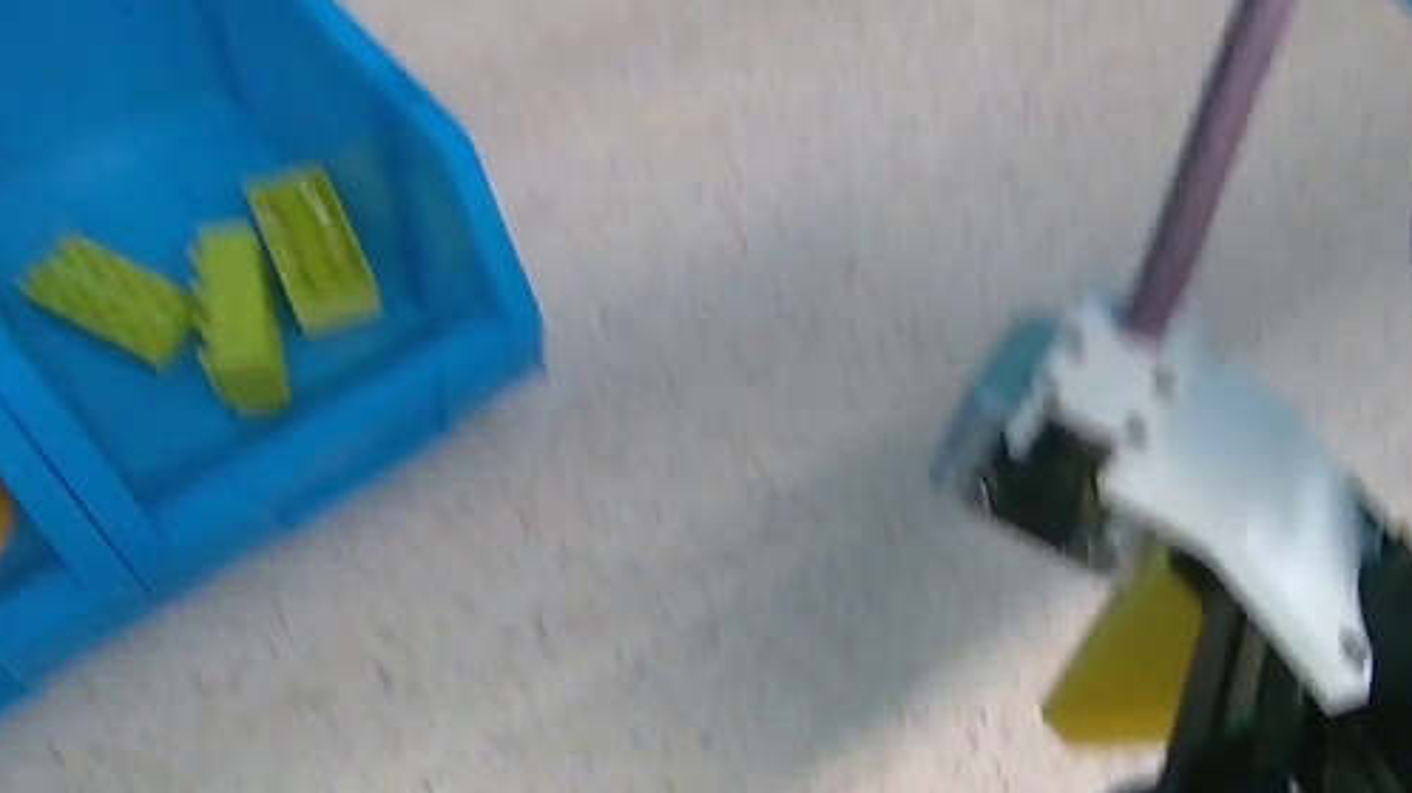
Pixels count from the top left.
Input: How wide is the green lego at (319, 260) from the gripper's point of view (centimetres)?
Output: 3.1 cm
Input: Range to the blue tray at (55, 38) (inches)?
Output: 16.5 in
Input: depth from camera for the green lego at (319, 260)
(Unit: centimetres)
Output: 42.1 cm
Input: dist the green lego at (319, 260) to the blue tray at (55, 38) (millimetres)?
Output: 133 mm
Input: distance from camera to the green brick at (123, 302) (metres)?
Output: 0.417 m
